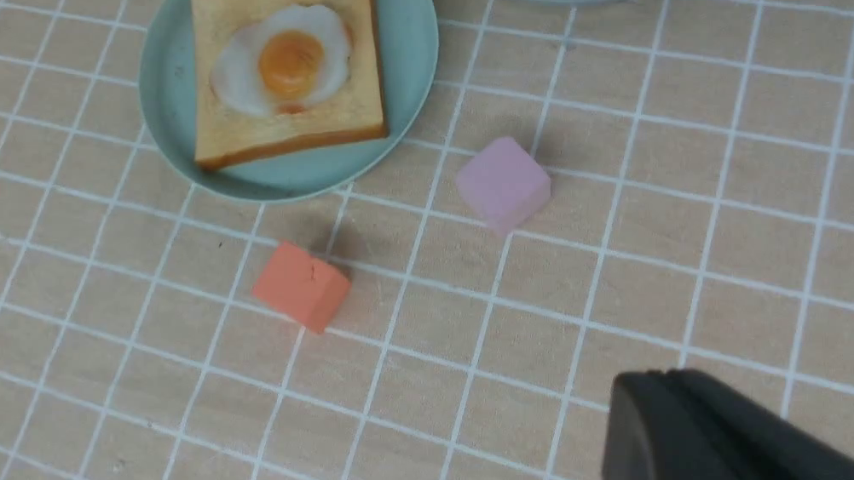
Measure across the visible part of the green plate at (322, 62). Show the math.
True span ≈ 18.2 cm
Edge pixels: (141, 62), (435, 62)
Span in the image = 435 − 141 = 294 px
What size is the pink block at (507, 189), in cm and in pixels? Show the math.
True span ≈ 4.3 cm
Edge pixels: (476, 156), (531, 215)
Span in the image = √((531 − 476)² + (215 − 156)²) = 81 px
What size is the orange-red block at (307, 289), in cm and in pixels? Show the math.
True span ≈ 4.5 cm
Edge pixels: (266, 266), (338, 307)
Span in the image = √((338 − 266)² + (307 − 266)²) = 83 px
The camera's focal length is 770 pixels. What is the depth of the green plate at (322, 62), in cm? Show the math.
Distance = focal length × true span / span in the image = 770 × 18.2 / 294 = 47.7 cm
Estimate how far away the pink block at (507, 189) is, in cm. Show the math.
Distance = focal length × true span / span in the image = 770 × 4.3 / 81 = 40.9 cm
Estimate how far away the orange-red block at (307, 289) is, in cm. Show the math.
Distance = focal length × true span / span in the image = 770 × 4.5 / 83 = 41.7 cm
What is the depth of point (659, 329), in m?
0.39
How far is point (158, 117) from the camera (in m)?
0.47
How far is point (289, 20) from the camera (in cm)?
45.1
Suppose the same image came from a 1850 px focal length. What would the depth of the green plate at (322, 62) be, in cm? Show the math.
Distance = focal length × true span / span in the image = 1850 × 18.2 / 294 = 114.5 cm
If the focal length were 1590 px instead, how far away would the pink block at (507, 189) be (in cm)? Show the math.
Distance = focal length × true span / span in the image = 1590 × 4.3 / 81 = 84.4 cm
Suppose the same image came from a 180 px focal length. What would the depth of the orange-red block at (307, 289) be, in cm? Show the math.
Distance = focal length × true span / span in the image = 180 × 4.5 / 83 = 9.8 cm
